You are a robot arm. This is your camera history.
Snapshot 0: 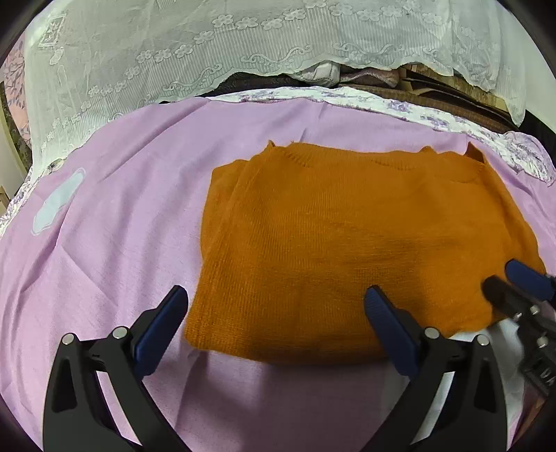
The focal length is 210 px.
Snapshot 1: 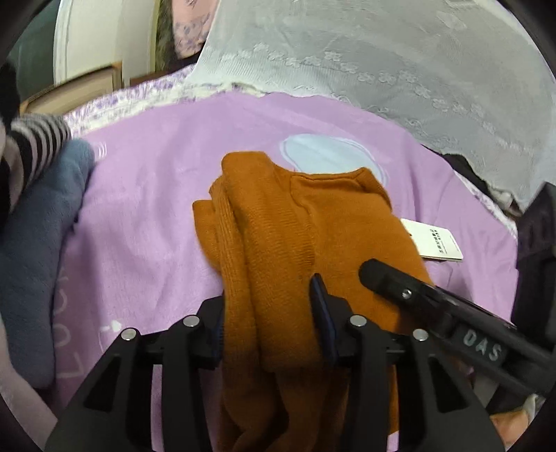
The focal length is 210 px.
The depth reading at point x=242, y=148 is 25.8 centimetres.
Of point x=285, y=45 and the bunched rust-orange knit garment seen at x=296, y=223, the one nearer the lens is the bunched rust-orange knit garment seen at x=296, y=223.
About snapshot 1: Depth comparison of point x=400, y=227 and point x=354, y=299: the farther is point x=400, y=227.
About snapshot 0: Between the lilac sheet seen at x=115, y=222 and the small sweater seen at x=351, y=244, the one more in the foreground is the small sweater.
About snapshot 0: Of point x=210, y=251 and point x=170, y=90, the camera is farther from point x=170, y=90.
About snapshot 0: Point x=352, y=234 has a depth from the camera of 12.1 centimetres.
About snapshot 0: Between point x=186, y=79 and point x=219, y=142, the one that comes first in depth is point x=219, y=142.
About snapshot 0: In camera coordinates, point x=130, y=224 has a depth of 17.0 centimetres.
